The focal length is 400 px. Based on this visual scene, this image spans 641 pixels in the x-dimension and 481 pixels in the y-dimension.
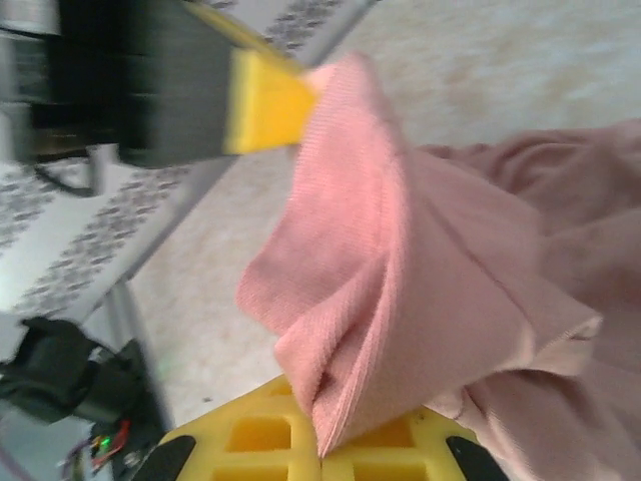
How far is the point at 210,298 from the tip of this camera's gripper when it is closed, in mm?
435

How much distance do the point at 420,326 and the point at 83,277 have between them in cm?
75.9

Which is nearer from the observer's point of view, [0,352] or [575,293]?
[575,293]

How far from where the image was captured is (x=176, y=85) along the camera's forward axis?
0.443 feet

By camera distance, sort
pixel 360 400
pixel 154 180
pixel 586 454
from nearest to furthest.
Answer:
pixel 360 400, pixel 586 454, pixel 154 180

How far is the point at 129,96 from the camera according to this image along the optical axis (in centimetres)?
14.6

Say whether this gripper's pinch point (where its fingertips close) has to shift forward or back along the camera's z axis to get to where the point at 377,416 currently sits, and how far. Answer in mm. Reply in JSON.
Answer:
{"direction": "back", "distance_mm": 25}

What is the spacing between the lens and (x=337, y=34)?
2.570 ft

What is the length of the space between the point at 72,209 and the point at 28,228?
6.9cm

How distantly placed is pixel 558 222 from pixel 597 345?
86 mm

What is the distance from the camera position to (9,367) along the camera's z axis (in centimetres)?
36.0

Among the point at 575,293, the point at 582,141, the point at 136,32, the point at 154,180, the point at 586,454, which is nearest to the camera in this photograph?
the point at 136,32

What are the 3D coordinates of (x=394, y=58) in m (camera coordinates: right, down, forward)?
(0.109, -0.275, 0.580)

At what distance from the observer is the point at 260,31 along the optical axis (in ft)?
2.33

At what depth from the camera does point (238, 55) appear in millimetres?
127

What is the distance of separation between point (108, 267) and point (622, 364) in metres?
0.74

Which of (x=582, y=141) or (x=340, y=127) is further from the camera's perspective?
(x=582, y=141)

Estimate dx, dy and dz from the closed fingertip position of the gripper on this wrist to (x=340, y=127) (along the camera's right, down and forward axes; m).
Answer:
(0.004, -0.064, 0.003)

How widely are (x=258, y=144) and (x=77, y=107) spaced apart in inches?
2.56

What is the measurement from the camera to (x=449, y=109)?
17.11 inches

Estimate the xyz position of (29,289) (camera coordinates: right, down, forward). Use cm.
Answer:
(-48.9, 7.4, 65.4)

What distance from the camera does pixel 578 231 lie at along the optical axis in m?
0.24

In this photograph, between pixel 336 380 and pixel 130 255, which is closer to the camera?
pixel 336 380

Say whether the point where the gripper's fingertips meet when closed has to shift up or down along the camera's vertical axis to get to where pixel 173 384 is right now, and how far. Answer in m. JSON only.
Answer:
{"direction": "down", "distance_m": 0.123}

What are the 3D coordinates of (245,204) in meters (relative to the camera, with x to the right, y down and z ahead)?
(-0.113, -0.060, 0.594)

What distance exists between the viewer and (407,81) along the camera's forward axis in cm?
52.0

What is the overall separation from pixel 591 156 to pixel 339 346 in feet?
0.89
